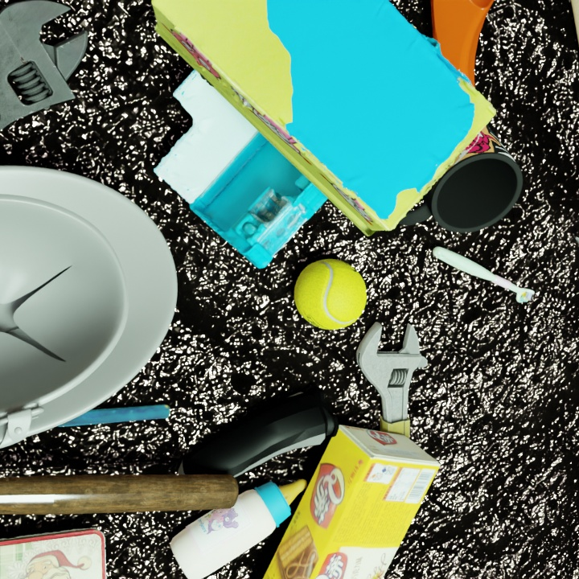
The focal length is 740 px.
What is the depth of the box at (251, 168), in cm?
57.0
